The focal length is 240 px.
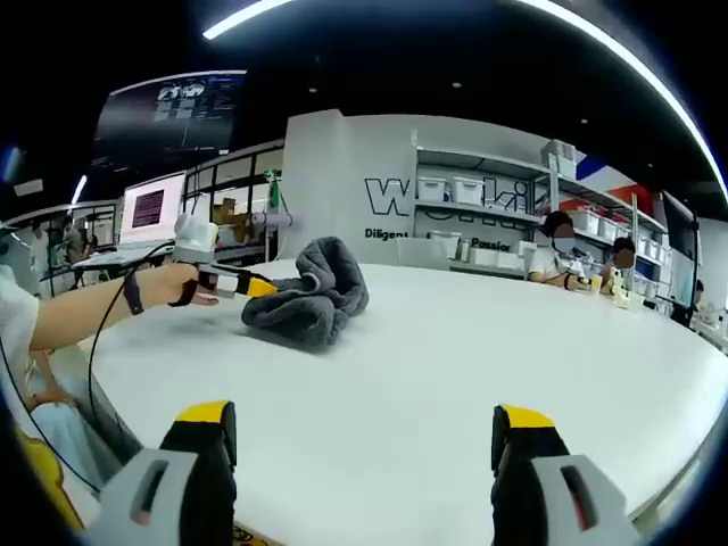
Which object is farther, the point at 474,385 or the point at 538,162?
the point at 538,162

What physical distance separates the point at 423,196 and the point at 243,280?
7.102ft

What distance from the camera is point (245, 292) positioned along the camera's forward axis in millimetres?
342

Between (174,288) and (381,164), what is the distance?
288.2cm

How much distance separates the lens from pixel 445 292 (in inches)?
27.51

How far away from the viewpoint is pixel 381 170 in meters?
2.660

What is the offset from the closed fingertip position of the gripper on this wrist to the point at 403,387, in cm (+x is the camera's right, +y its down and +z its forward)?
(2.9, 4.7, 11.8)

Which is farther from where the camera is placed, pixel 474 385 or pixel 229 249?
pixel 229 249

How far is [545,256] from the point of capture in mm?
1242

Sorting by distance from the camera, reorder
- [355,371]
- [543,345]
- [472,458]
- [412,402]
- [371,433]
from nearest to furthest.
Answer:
[472,458], [371,433], [412,402], [355,371], [543,345]

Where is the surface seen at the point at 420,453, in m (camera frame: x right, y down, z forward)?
(0.043, 0.125, 0.154)

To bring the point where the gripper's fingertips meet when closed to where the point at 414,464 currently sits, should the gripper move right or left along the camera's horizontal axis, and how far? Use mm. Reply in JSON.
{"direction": "right", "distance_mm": 25}

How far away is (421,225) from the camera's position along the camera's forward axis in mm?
2706

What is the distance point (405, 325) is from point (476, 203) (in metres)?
1.974

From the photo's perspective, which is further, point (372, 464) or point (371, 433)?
point (371, 433)

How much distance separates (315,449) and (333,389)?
0.084 m

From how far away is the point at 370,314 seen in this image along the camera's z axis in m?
0.480

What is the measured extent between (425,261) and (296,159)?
7.297ft

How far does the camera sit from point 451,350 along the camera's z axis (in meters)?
0.330

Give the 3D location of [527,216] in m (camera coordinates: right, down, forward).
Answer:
(1.541, -0.734, 1.828)

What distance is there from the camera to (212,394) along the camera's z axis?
19.6 centimetres

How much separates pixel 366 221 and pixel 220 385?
2.811m

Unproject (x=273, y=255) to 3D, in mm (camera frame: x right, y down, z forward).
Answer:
(-1170, -484, 2864)

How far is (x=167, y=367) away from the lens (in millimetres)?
217

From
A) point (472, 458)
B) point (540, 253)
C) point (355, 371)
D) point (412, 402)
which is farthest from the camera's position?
point (540, 253)

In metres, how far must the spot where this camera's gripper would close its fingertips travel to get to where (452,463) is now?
0.093

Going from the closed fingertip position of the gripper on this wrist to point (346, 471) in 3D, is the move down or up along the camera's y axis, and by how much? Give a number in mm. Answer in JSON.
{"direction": "down", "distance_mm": 72}
